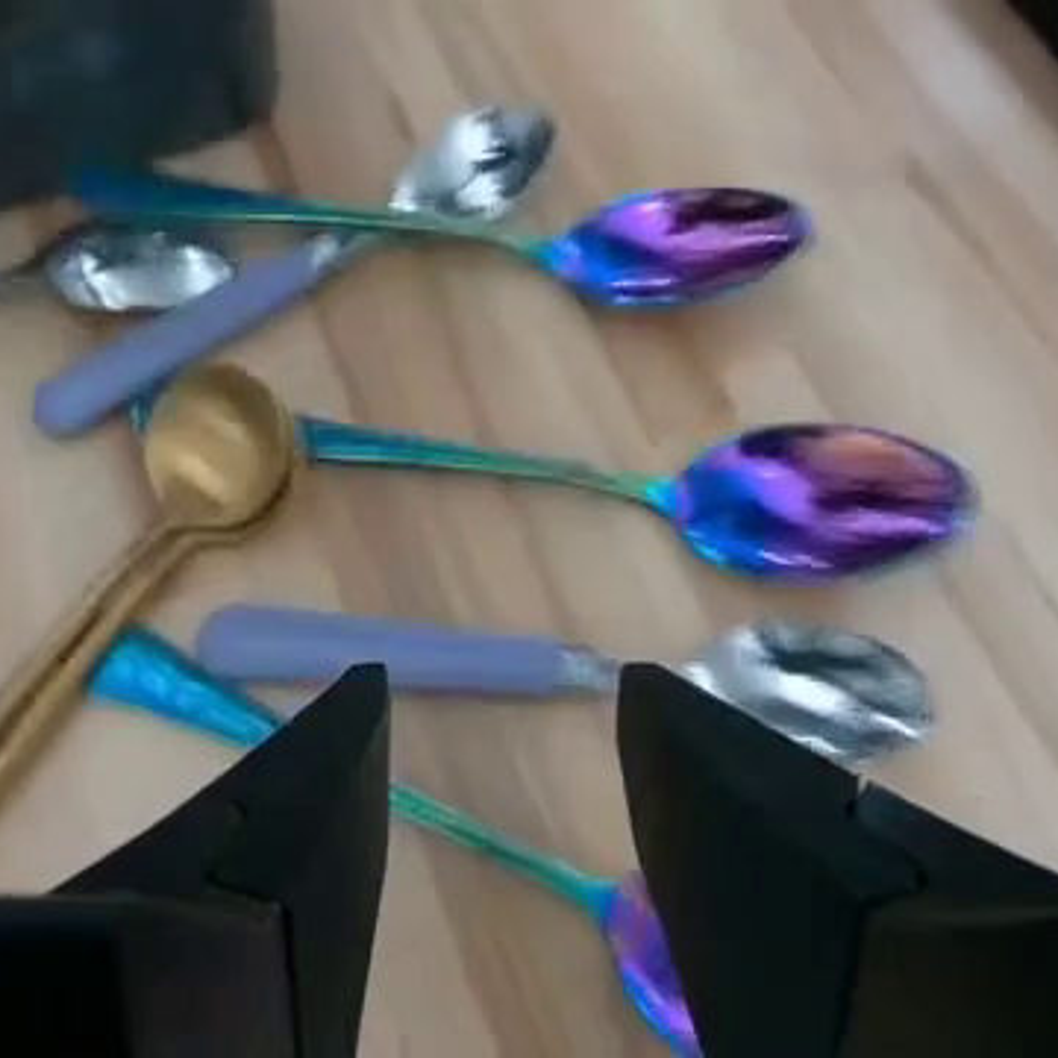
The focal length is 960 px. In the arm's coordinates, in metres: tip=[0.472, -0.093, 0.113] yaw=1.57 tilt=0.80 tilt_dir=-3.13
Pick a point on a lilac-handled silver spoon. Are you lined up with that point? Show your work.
Lilac-handled silver spoon: at (806, 677)
Spot straight below the gripper: (486, 836)
Gap right in the picture ≈ 0.075 m
Gap up in the picture ≈ 0.034 m
Picture right, in the arm's axes = (cos(yaw), sin(yaw)) = (cos(1.57), sin(1.57)) = (0.001, 1.000)
Picture up, in the arm's axes = (-sin(yaw), cos(yaw)) = (-1.000, 0.001)
Move = gap right × picture right + gap up × picture up = 0.075 × (0.001, 1.000) + 0.034 × (-1.000, 0.001) = (-0.034, 0.075) m
Target = tip + move = (0.472, -0.093) + (-0.034, 0.075) = (0.438, -0.018) m
Length of the move = √((-0.034)² + 0.075²) = 0.082 m
Lined up (within 0.02 m)? 0.082 ≥ 0.02, so no
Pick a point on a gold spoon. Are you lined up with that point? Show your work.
Gold spoon: at (210, 456)
Spot straight below the gripper: (486, 836)
Gap right in the picture ≈ -0.070 m
Gap up in the picture ≈ 0.095 m
Picture right, in the arm's axes = (cos(yaw), sin(yaw)) = (cos(1.57), sin(1.57)) = (0.001, 1.000)
Picture up, in the arm's axes = (-sin(yaw), cos(yaw)) = (-1.000, 0.001)
Move = gap right × picture right + gap up × picture up = -0.070 × (0.001, 1.000) + 0.095 × (-1.000, 0.001) = (-0.095, -0.070) m
Target = tip + move = (0.472, -0.093) + (-0.095, -0.070) = (0.377, -0.163) m
Length of the move = √((-0.095)² + (-0.070)²) = 0.118 m
Lined up (within 0.02 m)? 0.118 ≥ 0.02, so no
